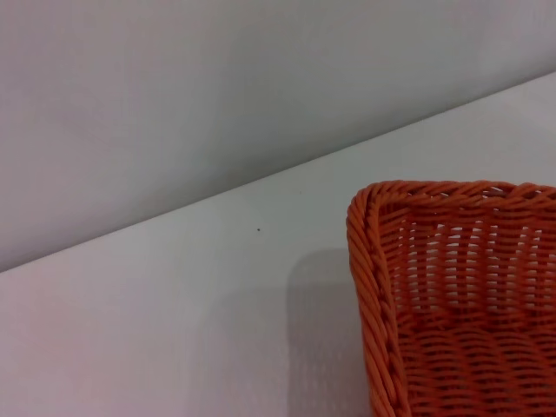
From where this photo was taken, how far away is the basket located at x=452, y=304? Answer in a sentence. The range from the camera to the basket located at x=452, y=304 is 36.8 cm.
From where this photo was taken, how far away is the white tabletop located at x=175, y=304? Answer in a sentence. The range from the camera to the white tabletop located at x=175, y=304 is 37.9 cm.
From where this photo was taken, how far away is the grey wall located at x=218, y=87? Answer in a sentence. The range from the camera to the grey wall located at x=218, y=87 is 41.8 cm.
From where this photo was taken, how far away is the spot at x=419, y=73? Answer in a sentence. The range from the camera to the spot at x=419, y=73 is 51.1 cm.
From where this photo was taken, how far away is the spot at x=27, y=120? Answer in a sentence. The range from the camera to the spot at x=27, y=120 is 36.9 cm.
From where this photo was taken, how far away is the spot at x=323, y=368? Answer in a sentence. The range from the camera to the spot at x=323, y=368 is 34.3 cm.
